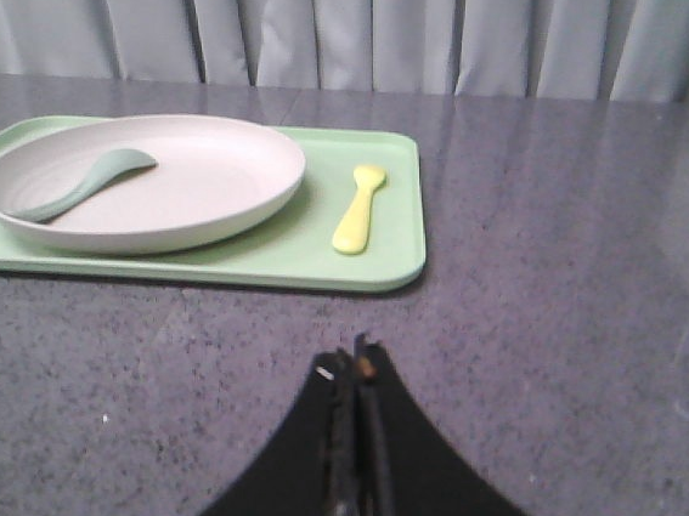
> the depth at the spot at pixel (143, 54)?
29.2 in
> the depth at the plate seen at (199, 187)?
18.3 in
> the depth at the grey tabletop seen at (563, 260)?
15.1 in
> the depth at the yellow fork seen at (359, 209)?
16.8 in
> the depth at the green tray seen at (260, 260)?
14.7 in
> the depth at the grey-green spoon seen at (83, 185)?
17.4 in
